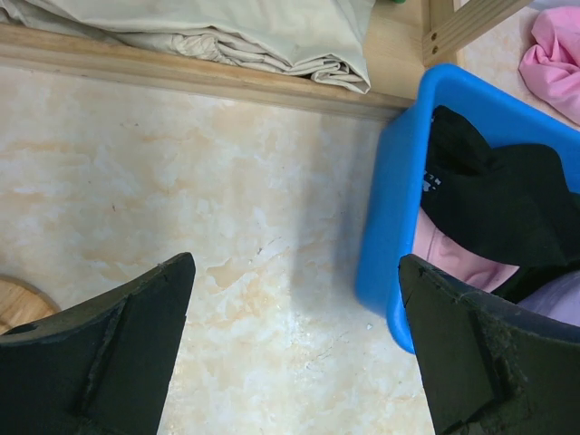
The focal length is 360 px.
depth of the point at [144, 139]
Write numbers in words.
three hundred seventy-five millimetres
depth of the bin near [399, 227]
Write numbers in words.
three hundred thirty-two millimetres
depth of the pink cap near [449, 258]
Write numbers in words.
four hundred eighty-six millimetres
depth of the black cap near [494, 204]
Write numbers in words.
three hundred ninety-eight millimetres
depth of the point at [463, 120]
Write numbers in words.
four hundred eleven millimetres
depth of the point at [372, 416]
Write numbers in words.
four hundred forty-seven millimetres
How far is the point at [112, 295] from where the picture was taken? Write numbers in words.
ninety-nine millimetres
